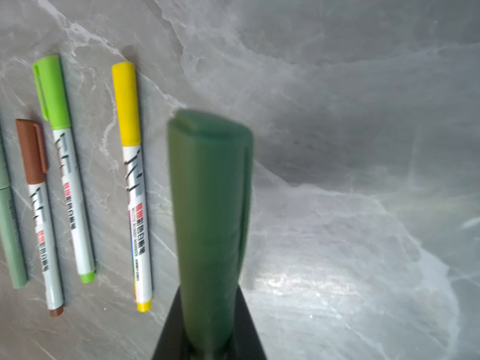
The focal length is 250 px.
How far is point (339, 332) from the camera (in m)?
0.13
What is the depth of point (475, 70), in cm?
9.4
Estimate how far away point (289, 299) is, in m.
0.14
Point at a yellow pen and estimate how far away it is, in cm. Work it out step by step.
Pixel: (123, 70)
Edges: (122, 62), (147, 310)
Apparent span = √((147 − 122)² + (310 − 62)²) = 249 px
Actual span ≈ 14.2 cm
Depth = focal length × actual span ÷ apparent span = 250 × 14.2 ÷ 249 = 14.3 cm
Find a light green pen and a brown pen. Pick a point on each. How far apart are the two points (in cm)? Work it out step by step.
Light green pen: pixel (48, 70), depth ≈ 15.6 cm
Brown pen: pixel (30, 135), depth ≈ 17.4 cm
Difference in the image plane ≈ 4.3 cm
Depth difference = 17.4 − 15.6 = 1.8 cm
Distance = √(difference in the image plane² + depth difference²) = √(4.3² + 1.8²) = 4.7 cm
